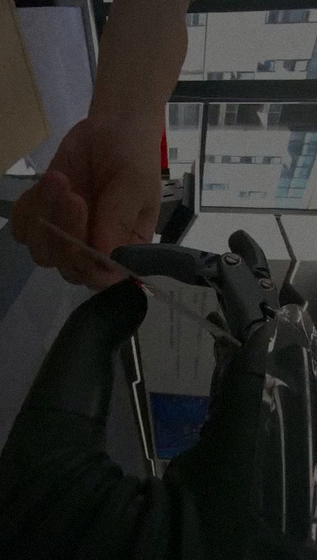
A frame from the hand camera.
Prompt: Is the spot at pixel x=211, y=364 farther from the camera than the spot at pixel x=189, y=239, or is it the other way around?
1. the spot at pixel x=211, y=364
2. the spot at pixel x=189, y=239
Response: 1. the spot at pixel x=211, y=364

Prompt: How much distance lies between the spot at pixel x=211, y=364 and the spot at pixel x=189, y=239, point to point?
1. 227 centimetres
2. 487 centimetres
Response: 1. 227 centimetres

